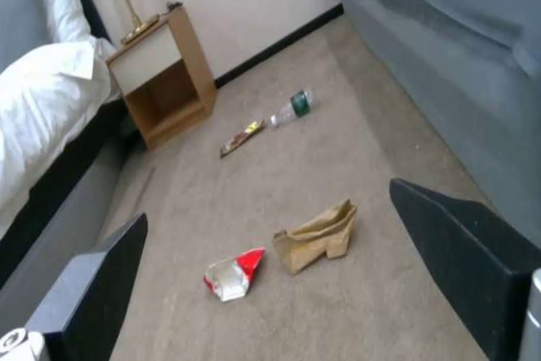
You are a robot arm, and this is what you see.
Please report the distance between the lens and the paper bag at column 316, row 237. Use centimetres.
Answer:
66.3 centimetres.
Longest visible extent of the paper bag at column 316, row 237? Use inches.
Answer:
6.6 inches.
